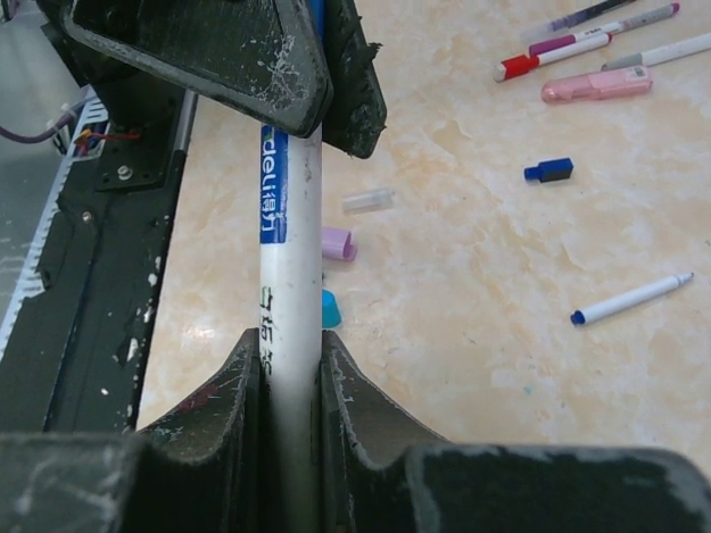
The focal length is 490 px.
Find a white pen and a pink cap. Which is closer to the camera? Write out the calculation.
White pen: at (618, 304), depth: about 31.5 cm
Pink cap: at (339, 250), depth: about 36.3 cm
Comparison: 31.5 < 36.3
Closer to the camera: white pen
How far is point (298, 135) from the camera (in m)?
0.103
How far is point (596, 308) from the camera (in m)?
0.314
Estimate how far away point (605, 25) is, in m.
0.447
